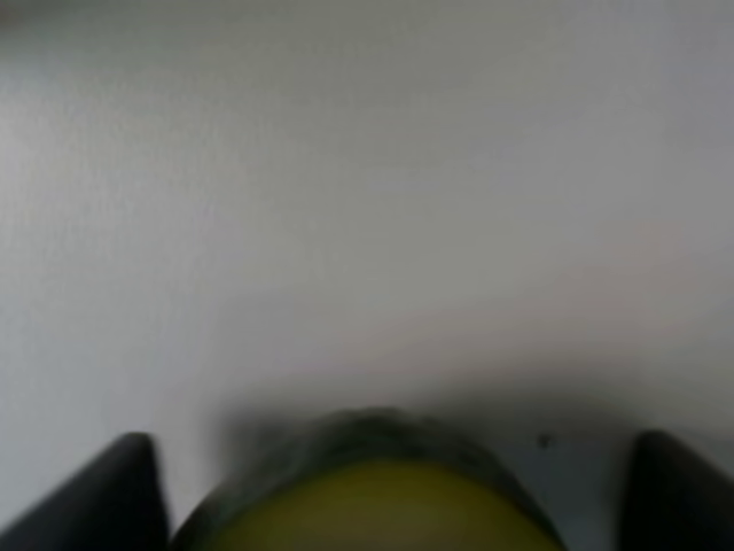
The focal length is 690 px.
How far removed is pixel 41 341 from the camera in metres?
0.12

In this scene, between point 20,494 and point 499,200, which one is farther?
point 20,494

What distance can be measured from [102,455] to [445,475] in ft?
0.18

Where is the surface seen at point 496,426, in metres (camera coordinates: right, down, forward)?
(0.023, 0.025, 0.121)

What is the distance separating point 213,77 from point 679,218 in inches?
2.98

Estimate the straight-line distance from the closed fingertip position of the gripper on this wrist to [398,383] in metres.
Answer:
0.01

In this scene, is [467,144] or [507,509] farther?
[467,144]

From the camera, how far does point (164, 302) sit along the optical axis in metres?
0.12

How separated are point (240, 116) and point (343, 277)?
0.100 feet

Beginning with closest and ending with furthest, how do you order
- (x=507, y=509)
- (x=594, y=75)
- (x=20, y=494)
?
(x=507, y=509) → (x=594, y=75) → (x=20, y=494)

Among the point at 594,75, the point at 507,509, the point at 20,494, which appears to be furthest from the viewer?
the point at 20,494

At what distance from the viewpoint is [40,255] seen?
11.8 centimetres

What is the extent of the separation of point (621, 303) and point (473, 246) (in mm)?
26

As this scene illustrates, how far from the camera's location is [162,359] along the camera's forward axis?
0.400 ft

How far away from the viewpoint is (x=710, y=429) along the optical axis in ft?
0.39

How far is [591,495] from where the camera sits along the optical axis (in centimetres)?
12.3

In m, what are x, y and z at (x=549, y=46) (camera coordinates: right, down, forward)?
(0.027, -0.035, 0.103)

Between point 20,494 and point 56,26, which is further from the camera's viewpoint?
point 20,494

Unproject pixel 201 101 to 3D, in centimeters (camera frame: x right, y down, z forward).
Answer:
(-2.6, -2.8, 10.9)

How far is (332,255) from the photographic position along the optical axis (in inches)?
4.51

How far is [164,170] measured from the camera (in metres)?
0.11

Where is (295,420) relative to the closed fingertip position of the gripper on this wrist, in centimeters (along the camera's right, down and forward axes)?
(-1.7, -0.6, 0.4)

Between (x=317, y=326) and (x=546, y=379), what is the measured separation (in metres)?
0.04

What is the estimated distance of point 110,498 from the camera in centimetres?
9.6

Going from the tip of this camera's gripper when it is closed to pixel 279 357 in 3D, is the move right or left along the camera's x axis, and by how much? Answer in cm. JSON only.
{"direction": "left", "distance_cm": 2.0}

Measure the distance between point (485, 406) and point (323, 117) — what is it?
5.6cm
